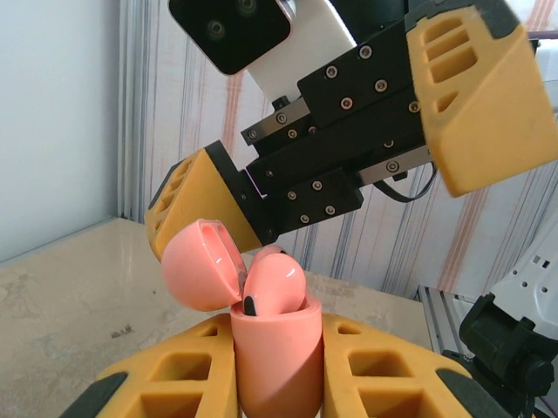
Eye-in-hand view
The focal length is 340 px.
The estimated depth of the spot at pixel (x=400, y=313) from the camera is sixty-one centimetres.
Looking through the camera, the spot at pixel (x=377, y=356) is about seven centimetres away.
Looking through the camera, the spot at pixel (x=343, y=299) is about sixty-three centimetres away.
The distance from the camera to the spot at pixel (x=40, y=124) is sixty-seven centimetres.
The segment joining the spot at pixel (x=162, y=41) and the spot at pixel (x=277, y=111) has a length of seventy centimetres.
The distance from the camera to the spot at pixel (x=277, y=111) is seventeen centimetres.
